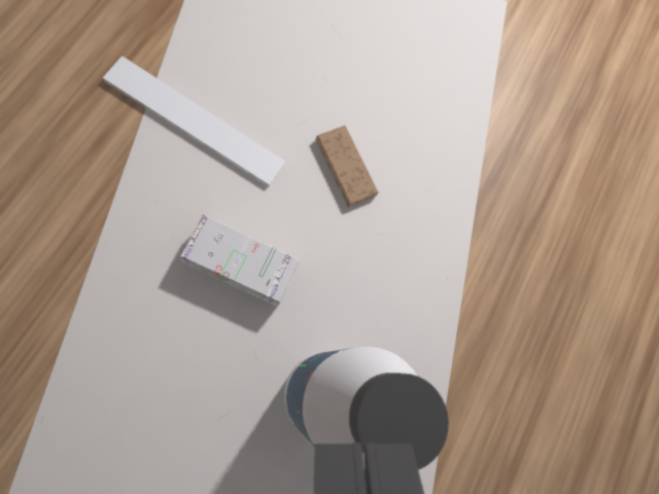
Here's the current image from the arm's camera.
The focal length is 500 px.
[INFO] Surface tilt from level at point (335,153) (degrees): 0
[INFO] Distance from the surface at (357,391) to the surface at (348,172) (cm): 18.4
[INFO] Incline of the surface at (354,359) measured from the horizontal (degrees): 68
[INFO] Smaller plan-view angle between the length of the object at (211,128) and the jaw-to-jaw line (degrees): 31
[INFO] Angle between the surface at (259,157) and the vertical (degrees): 90
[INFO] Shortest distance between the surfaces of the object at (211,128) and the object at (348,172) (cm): 2.6
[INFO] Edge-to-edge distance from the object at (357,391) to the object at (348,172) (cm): 9.3
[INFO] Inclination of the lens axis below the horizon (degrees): 73
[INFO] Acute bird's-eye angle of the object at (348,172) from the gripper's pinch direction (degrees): 65
